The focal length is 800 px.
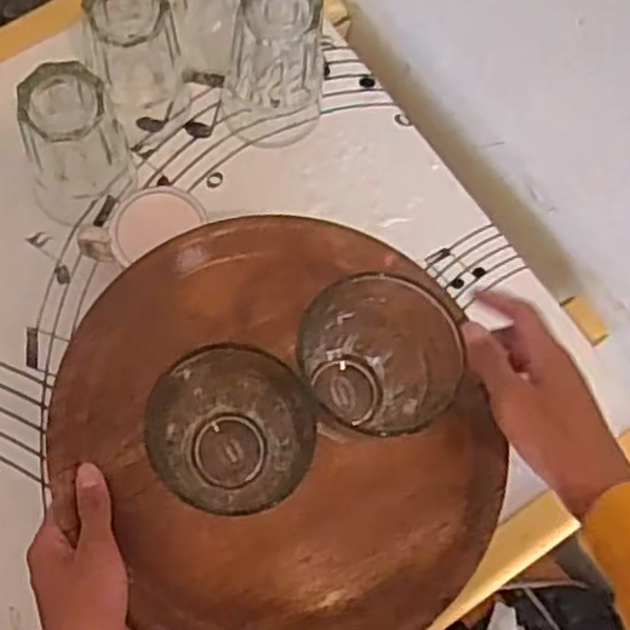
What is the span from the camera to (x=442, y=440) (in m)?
0.55

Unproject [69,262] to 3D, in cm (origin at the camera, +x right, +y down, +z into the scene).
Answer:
(-20.3, -4.4, 64.2)

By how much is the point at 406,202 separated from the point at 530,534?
290 millimetres

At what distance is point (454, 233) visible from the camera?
2.294 feet

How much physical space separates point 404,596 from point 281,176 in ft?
1.16

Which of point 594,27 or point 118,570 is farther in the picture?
point 594,27

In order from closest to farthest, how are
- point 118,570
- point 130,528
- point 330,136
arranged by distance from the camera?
point 118,570 < point 130,528 < point 330,136

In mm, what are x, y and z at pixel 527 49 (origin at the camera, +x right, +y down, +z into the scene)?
(158, -201, 627)

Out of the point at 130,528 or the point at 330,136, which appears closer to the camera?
the point at 130,528

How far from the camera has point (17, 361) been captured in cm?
61.8

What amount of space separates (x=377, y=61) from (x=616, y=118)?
10.67 inches

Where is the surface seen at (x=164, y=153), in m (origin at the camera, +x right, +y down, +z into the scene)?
(-0.131, -0.140, 0.682)

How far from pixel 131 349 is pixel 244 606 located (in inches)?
7.16

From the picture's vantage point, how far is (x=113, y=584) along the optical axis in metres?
0.46

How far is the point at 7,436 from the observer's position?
1.976ft

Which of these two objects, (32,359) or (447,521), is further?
(32,359)

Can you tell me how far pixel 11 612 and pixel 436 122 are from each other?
1.852 feet

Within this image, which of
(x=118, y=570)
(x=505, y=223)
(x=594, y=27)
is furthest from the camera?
(x=505, y=223)

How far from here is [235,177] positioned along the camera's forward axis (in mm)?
683

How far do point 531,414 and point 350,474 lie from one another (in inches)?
4.83

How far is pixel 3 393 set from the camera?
612 millimetres

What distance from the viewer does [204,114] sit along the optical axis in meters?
0.70

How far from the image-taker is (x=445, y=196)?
0.71m
